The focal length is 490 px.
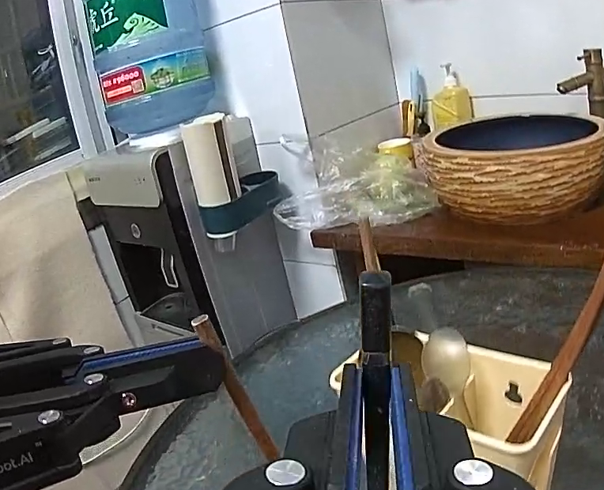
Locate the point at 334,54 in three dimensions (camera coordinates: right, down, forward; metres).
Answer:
(0.064, -0.435, 1.052)

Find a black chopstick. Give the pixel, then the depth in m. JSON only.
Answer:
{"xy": [375, 453], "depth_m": 0.116}

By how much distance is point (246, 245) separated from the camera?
1.12 metres

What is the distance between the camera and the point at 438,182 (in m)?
0.88

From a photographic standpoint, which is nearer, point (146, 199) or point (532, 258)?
point (532, 258)

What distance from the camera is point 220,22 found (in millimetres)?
1030

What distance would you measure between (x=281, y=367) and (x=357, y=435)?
535mm

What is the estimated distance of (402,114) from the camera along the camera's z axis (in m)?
1.23

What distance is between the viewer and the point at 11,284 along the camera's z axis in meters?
0.99

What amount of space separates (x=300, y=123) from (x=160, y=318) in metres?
0.58

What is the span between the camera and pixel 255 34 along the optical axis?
98.3 cm

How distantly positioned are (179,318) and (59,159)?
50.9 centimetres

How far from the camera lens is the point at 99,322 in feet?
3.90

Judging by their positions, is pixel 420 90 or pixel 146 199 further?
pixel 420 90

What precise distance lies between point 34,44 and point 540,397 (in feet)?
4.35

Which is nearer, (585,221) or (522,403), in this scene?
(522,403)

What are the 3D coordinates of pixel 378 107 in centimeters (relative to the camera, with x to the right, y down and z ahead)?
(18.9, -35.4, 120.5)

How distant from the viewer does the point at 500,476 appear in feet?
0.24
